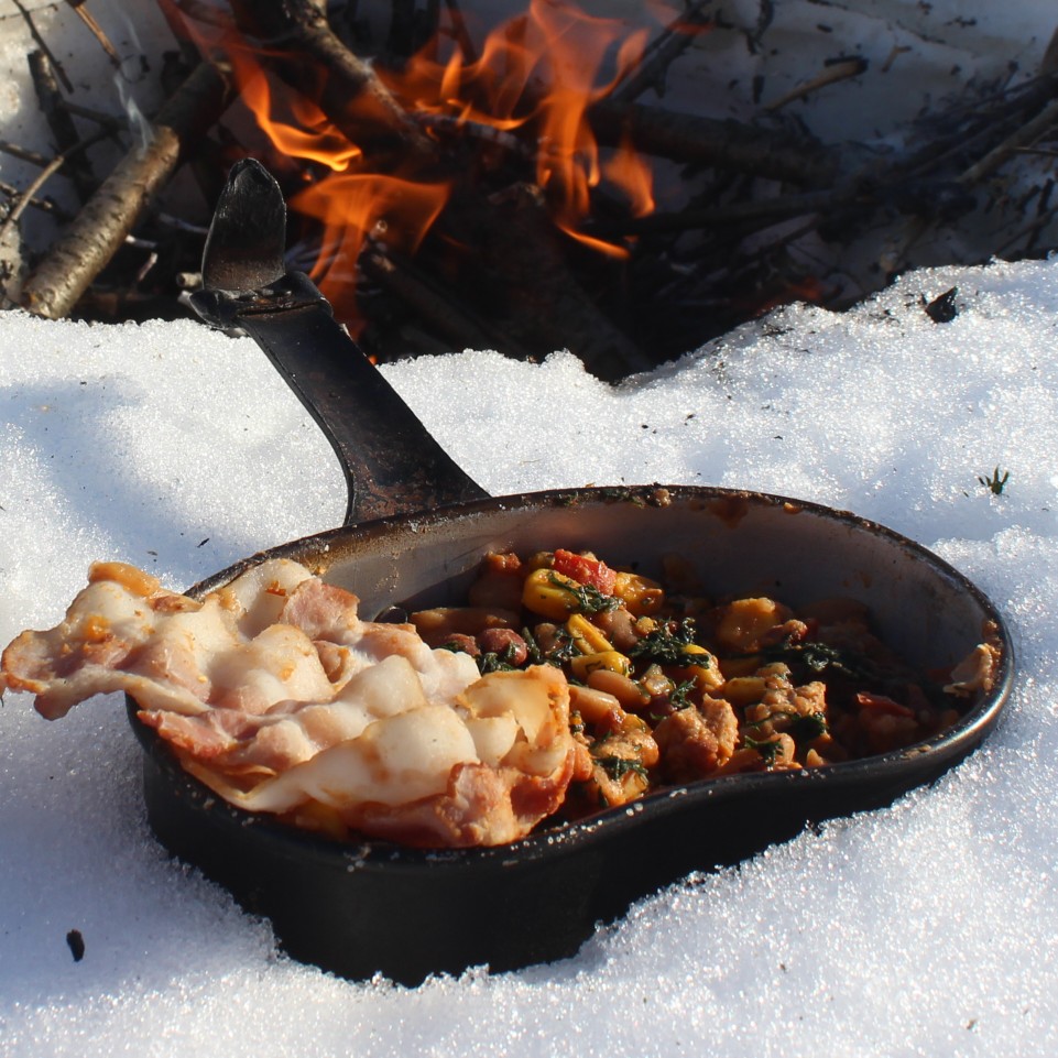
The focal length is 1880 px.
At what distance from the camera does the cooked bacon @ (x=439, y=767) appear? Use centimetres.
32.2
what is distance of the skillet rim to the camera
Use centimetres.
33.1
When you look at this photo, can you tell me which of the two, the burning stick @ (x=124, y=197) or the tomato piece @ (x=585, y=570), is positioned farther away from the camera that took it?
burning stick
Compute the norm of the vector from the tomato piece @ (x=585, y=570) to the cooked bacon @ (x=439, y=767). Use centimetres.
9.3
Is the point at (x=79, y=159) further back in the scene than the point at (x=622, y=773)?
Yes
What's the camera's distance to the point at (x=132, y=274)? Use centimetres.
63.4
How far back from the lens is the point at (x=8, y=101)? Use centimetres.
61.5
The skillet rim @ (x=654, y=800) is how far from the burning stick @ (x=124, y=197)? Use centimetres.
34.2
